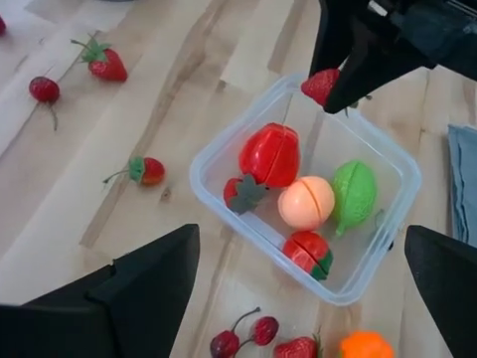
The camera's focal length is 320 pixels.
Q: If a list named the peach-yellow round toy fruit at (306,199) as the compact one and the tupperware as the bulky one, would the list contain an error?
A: no
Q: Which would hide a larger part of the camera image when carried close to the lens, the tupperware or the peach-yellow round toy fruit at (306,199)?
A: the tupperware
